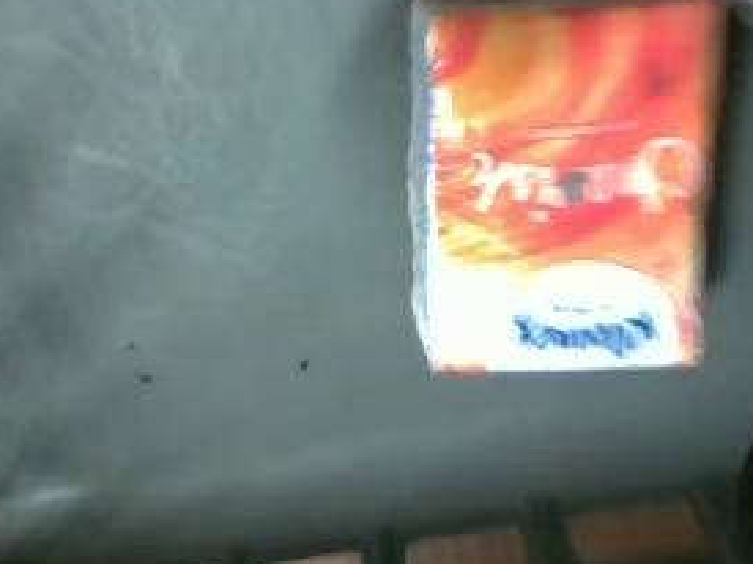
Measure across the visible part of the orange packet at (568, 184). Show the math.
Actual span ≈ 7.2 cm
Edge pixels: (568, 1), (568, 368)
Span in pixels = 368 - 1 = 367 px
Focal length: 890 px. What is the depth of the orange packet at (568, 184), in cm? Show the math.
Distance = focal length * actual span / span in pixels = 890 * 7.2 / 367 = 17.5 cm
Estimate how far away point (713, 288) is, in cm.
19.4
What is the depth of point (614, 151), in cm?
16.9
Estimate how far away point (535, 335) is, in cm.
17.7
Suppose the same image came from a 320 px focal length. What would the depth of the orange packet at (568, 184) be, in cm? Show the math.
Distance = focal length * actual span / span in pixels = 320 * 7.2 / 367 = 6.3 cm
